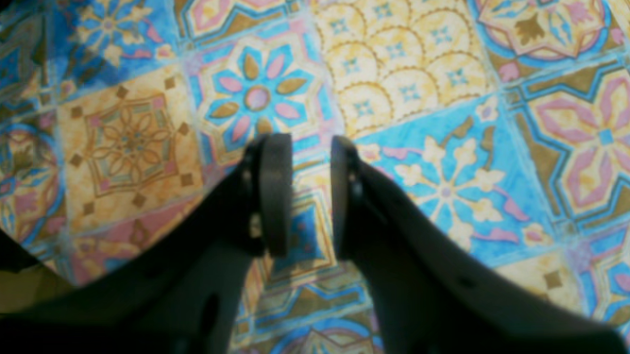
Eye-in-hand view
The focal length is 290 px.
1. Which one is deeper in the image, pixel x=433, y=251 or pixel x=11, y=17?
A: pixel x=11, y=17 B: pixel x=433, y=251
A
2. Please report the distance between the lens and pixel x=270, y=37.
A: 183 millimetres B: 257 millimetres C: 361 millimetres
A
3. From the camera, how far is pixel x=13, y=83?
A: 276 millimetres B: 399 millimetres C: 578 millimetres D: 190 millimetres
D
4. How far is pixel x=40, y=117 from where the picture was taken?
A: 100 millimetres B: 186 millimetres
B
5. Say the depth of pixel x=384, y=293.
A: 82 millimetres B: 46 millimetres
A
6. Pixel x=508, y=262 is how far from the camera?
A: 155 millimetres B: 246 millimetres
A
